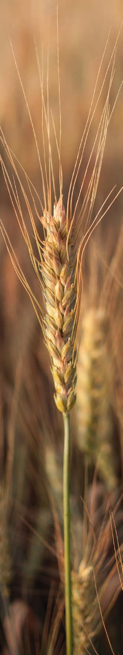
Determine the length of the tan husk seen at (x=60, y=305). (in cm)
9 centimetres.
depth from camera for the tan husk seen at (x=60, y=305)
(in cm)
26 centimetres.
